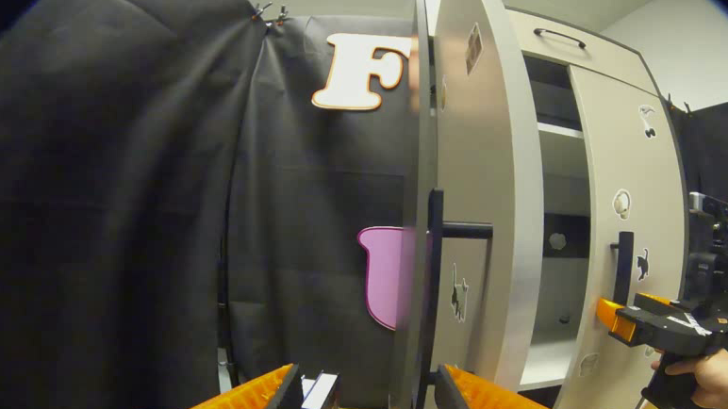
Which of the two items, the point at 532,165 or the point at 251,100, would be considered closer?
the point at 532,165

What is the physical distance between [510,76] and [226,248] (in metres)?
0.662

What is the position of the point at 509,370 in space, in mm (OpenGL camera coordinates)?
(68, -86, -108)

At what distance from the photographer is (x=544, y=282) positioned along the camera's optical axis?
1.974 feet

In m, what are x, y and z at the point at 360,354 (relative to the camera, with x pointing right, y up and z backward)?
(-0.010, -0.423, -0.664)

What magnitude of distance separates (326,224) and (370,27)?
69.9 centimetres

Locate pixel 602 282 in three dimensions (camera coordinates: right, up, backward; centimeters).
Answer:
(35.8, -12.0, -33.4)

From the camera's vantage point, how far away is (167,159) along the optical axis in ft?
1.560

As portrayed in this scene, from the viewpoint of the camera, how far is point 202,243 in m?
0.559

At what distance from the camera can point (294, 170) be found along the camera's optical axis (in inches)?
28.72

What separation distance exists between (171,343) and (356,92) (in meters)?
0.802

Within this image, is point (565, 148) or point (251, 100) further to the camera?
point (251, 100)

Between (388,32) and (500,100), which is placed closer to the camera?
(500,100)

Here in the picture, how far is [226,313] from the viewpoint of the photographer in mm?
613

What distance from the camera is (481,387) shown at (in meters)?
0.100

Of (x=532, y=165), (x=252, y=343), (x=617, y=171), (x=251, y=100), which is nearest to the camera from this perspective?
(x=532, y=165)

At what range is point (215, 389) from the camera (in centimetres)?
50.2

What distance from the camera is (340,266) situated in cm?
69.4

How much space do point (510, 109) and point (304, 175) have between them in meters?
0.637

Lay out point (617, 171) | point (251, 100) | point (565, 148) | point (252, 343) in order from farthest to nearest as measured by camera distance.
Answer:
1. point (251, 100)
2. point (252, 343)
3. point (565, 148)
4. point (617, 171)

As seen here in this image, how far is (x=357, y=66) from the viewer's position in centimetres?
76.4

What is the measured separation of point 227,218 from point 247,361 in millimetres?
401

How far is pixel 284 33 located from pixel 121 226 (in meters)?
0.806
